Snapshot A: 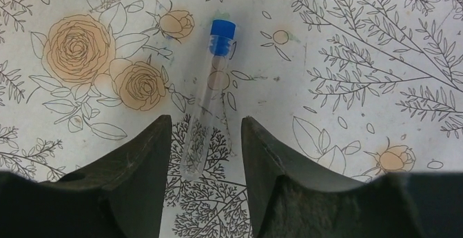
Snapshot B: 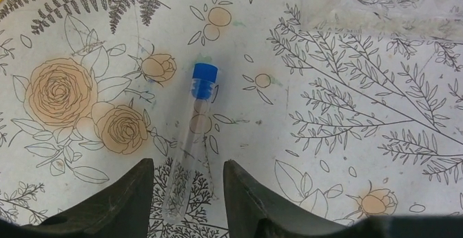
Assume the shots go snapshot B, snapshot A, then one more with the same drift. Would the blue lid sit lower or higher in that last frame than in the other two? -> Higher
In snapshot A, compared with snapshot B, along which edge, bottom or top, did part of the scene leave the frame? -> Top
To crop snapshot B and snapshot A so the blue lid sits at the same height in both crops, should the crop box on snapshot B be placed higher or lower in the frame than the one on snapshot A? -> Lower
